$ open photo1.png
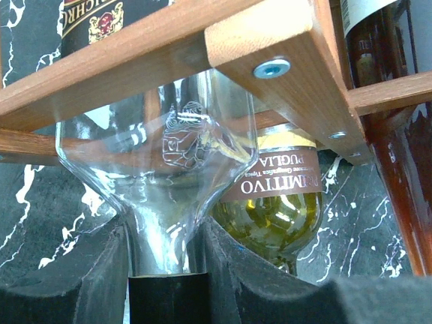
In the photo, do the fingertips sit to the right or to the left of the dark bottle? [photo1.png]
left
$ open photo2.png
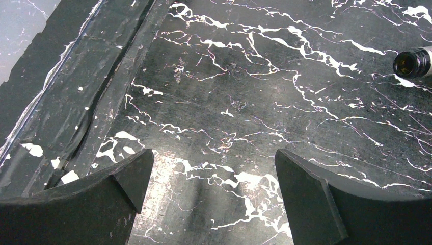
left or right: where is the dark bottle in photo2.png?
right
